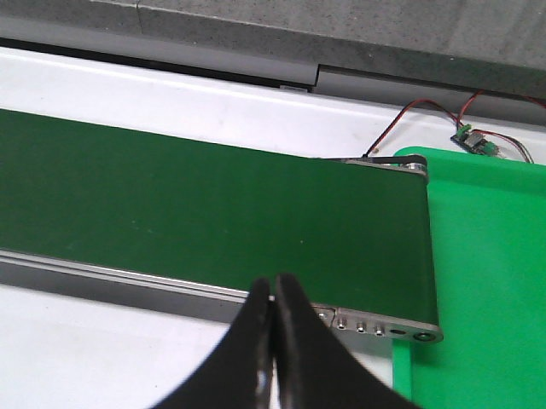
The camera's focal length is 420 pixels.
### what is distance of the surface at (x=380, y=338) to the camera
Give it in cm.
Roughly 36.8 centimetres.

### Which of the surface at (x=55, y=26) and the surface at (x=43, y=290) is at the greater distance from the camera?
The surface at (x=55, y=26).

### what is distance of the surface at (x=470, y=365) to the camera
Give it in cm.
Roughly 35.8 centimetres.

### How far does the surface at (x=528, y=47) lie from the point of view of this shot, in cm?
Roughly 50.4 centimetres.

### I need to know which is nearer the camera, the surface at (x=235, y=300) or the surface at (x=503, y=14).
The surface at (x=235, y=300).

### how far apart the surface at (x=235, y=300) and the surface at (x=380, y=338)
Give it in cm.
Roughly 13.9 centimetres.

